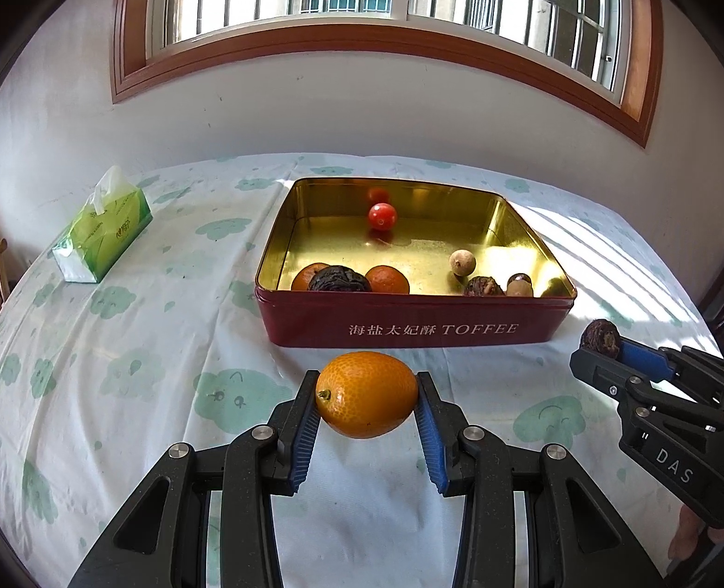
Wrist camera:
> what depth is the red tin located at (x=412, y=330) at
18.1 centimetres
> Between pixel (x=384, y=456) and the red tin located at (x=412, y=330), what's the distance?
8.1 centimetres
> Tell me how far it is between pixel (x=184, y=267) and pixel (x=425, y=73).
58.9 centimetres
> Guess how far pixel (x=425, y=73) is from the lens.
46.5 centimetres
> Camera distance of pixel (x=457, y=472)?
5.9 centimetres
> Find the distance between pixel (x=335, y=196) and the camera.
29.8 centimetres
